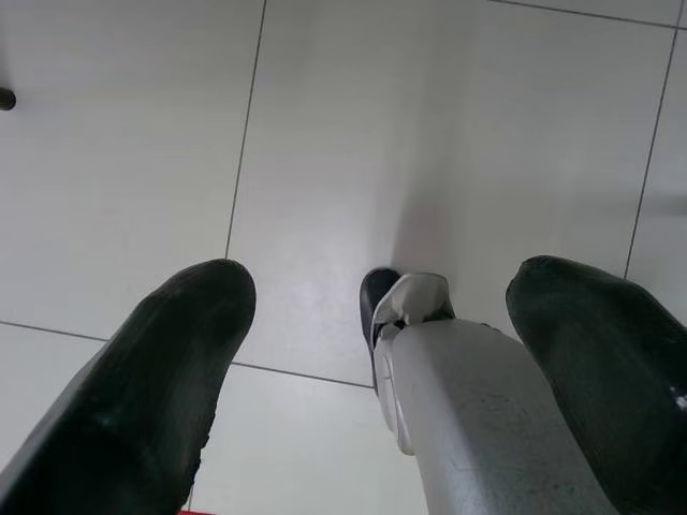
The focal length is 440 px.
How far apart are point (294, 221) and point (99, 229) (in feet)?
0.938

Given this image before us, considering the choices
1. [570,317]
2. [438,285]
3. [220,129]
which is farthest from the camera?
[220,129]

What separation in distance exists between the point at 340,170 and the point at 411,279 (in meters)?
0.341

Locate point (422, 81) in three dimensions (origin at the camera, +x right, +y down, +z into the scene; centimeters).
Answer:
(10.5, -24.5, 60.8)

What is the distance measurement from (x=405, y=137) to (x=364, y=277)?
20.6 cm

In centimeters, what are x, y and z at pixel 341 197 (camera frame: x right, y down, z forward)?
(-0.8, -8.4, 62.6)

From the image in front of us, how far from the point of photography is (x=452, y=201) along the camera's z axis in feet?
2.042

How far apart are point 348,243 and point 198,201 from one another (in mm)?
222

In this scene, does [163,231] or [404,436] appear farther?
[163,231]

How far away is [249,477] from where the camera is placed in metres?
0.663

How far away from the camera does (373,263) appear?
635mm

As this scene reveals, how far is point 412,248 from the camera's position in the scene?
630mm

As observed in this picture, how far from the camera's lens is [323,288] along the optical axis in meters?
0.638

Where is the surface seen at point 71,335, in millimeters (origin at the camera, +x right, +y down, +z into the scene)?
(-412, 118, 650)

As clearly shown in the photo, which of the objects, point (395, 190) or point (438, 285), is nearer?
point (438, 285)

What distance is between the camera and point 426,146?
616mm

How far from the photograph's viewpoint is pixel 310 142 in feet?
2.033

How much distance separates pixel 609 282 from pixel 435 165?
56.3 centimetres

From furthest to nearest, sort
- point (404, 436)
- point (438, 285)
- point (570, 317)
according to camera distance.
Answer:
1. point (438, 285)
2. point (404, 436)
3. point (570, 317)

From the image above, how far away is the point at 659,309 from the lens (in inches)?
2.75

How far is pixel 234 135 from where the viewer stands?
61.3cm

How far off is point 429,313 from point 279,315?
14.04 inches

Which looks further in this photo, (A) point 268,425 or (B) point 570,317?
(A) point 268,425
